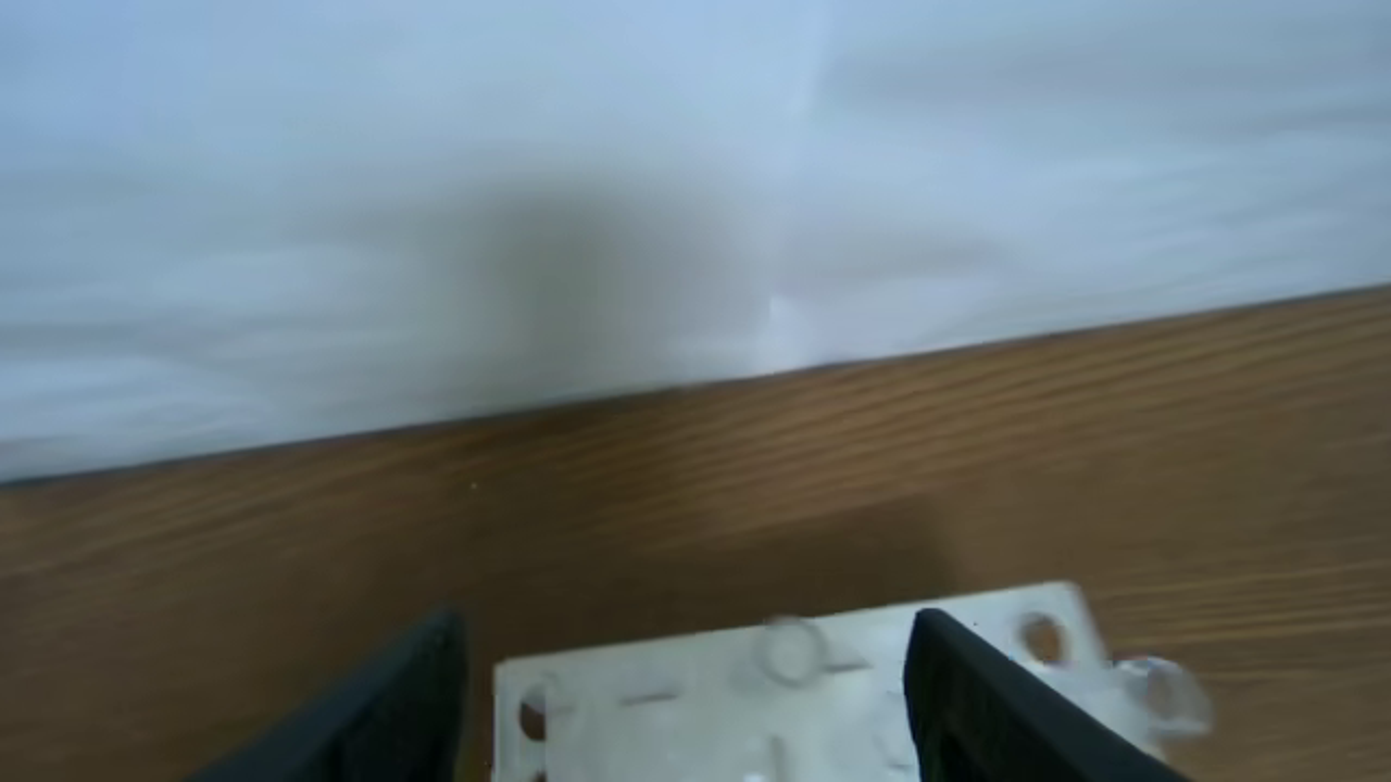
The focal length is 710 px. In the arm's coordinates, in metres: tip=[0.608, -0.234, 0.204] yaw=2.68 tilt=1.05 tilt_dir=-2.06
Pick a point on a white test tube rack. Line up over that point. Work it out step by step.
White test tube rack: at (650, 700)
Going straight down, the gripper lands at: (683, 755)
Gap right in the image ≈ -0.009 m
Gap up in the image ≈ 0.013 m
Image right, in the arm's axes = (cos(yaw), sin(yaw)) = (cos(2.68), sin(2.68)) = (-0.895, 0.445)
Image up, in the arm's axes = (-sin(yaw), cos(yaw)) = (-0.445, -0.895)
Move = gap right × image right + gap up × image up = -0.009 × (-0.895, 0.445) + 0.013 × (-0.445, -0.895) = (0.002, -0.016) m
New position = tip + move = (0.608, -0.234) + (0.002, -0.016) = (0.610, -0.250) m
Distance to move = √(0.002² + (-0.016)²) = 0.016 m
Lined up before moving (within 0.02 m)? 0.016 < 0.02, so yes
